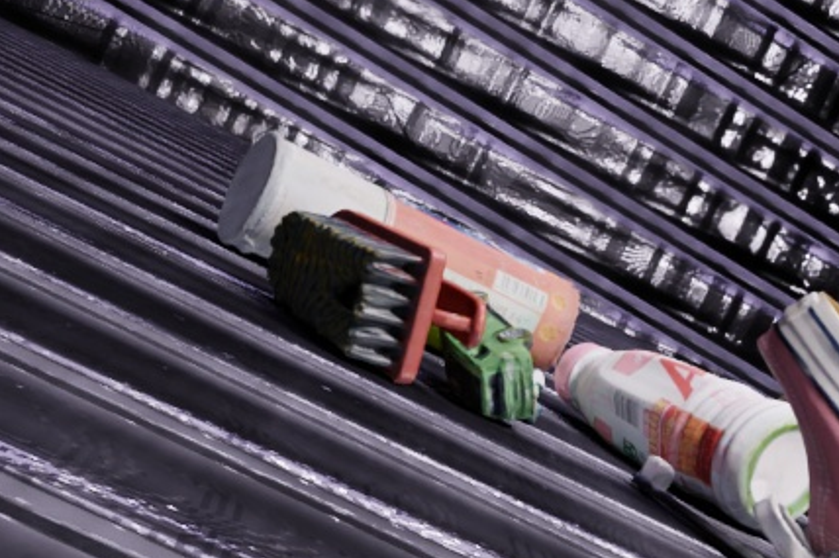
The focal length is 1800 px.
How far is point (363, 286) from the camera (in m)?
0.833
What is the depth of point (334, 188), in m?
1.053
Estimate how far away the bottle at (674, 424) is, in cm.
100.2
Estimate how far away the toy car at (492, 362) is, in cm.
88.0
